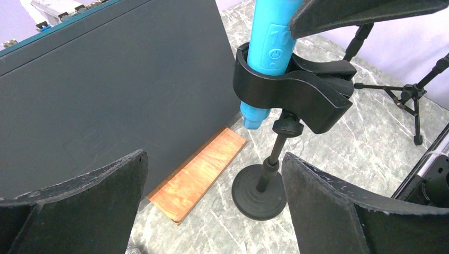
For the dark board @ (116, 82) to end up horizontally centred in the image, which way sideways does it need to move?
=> right
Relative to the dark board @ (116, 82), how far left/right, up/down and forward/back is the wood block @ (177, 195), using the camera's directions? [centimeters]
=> right by 6.6 cm, down by 19.6 cm and forward by 10.9 cm
